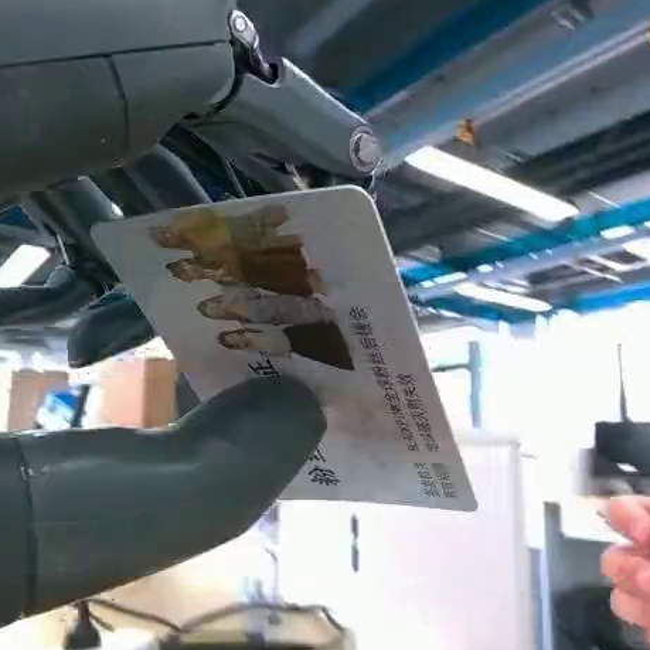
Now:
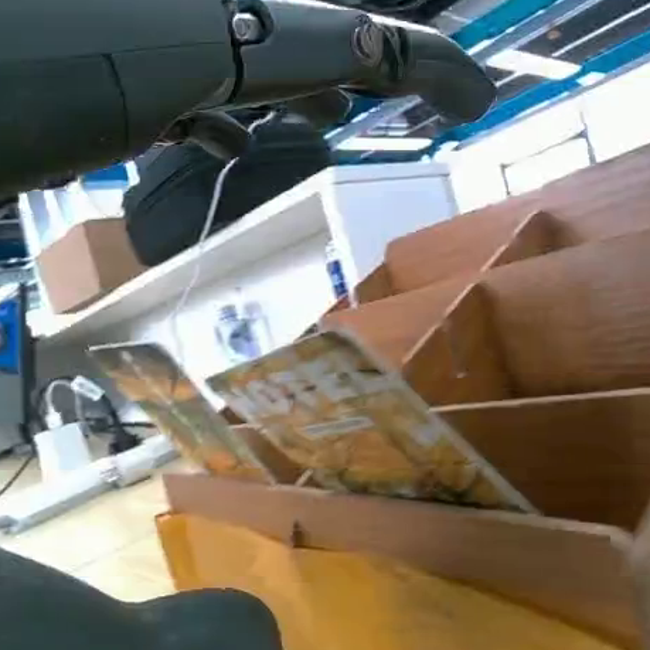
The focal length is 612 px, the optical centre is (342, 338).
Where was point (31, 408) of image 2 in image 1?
hidden
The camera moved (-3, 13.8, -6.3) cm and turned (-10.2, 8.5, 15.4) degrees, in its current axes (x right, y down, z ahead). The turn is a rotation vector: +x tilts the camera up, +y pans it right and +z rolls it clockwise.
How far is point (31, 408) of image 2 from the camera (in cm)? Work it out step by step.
In image 1: hidden, so can't triangulate
Estimated depth ≈ 114.1 cm
